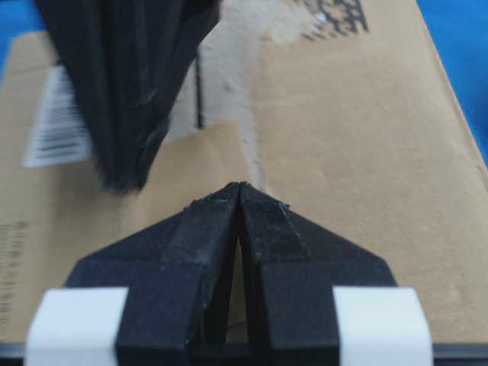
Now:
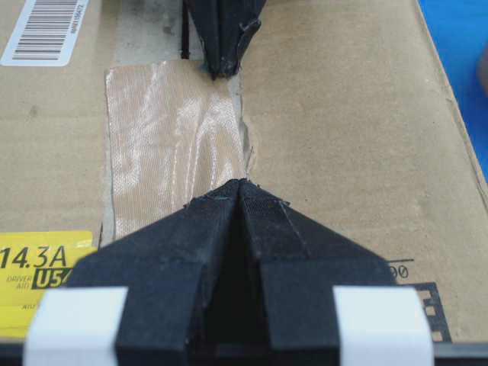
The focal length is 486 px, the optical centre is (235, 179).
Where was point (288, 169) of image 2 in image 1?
hidden
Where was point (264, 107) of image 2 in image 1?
hidden
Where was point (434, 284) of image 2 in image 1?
out of view
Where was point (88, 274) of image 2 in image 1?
on the gripper
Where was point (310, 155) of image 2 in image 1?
hidden
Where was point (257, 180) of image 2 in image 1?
hidden
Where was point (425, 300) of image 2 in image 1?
out of view
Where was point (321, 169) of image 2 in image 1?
hidden
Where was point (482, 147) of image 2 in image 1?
out of view
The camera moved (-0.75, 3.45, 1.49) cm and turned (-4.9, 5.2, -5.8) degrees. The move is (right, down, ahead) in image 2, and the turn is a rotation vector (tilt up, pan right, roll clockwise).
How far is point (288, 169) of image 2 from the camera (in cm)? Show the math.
Match in image 1: hidden, so can't triangulate
Depth by eye: about 14.9 cm
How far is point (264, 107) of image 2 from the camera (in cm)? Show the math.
Match in image 1: hidden, so can't triangulate
Depth by eye: about 16.0 cm
